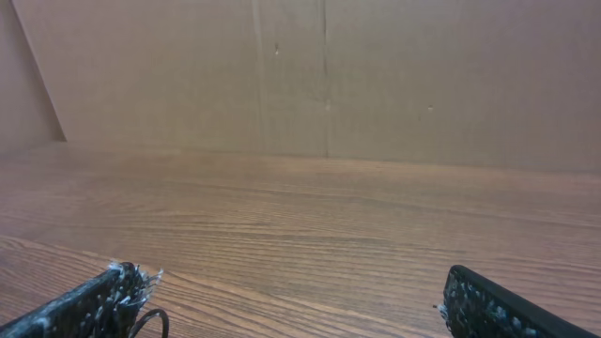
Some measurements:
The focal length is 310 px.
From this vantage point, how far off is point <243, 206>? Use centimeters. Tell me briefly.
=> Close to 50.5 centimeters.
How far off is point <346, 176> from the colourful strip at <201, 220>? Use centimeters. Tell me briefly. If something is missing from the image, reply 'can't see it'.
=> can't see it
Estimate how far from the lens the brown cardboard wall at <328, 76> is. Use centimeters. Tell me briefly. If something is missing from the image, reply 'can't see it'.
=> The brown cardboard wall at <328, 76> sits about 59.9 centimeters away.
What's the depth of point <167, 284> in this frame? Use centimeters. Tell me briefly.
=> About 35.6 centimeters.
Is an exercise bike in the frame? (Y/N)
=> N
